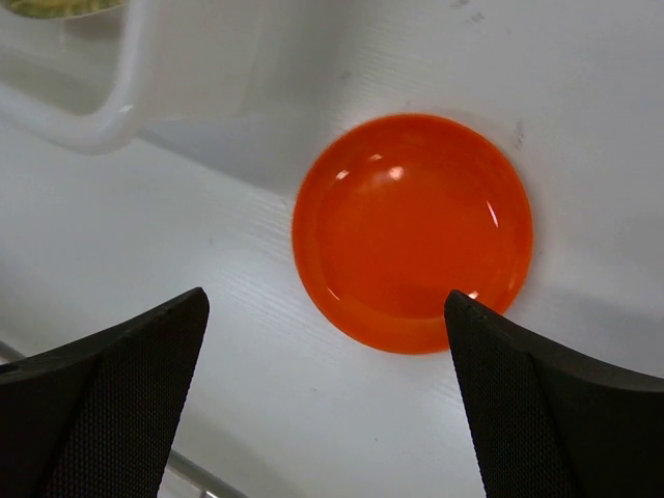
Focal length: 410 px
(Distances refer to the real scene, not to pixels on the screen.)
1. What's the as-the-crow-flies distance from point [107, 192] to point [443, 393]? Use a full sentence.
The straight-line distance between point [107, 192] and point [443, 393] is 31.9 cm.
2. In this picture, how far from the camera is point [507, 425]? Use a full sentence.
Relative to the camera, point [507, 425] sits at a depth of 9.3 cm.
3. what's the real distance point [358, 189] to point [507, 425]
Use a full sentence.
Measured point to point, point [358, 189] and point [507, 425] are 19.7 cm apart.
4. Does the camera see point [598, 222] at a greater distance than point [93, 251]? (yes/no)
No.
5. How far does the camera sit from point [463, 444]? Use a full sentence.
In this image, the depth of point [463, 444] is roughly 27.3 cm.
6. As seen in the photo, which lies farther from the camera: point [107, 192] or point [443, 393]? Use a full sentence.
Given point [107, 192] and point [443, 393], the farther one from the lens is point [107, 192].
7. How far away from the viewer does point [358, 189] sit? Use a full sentence.
Point [358, 189] sits 27.1 cm from the camera.
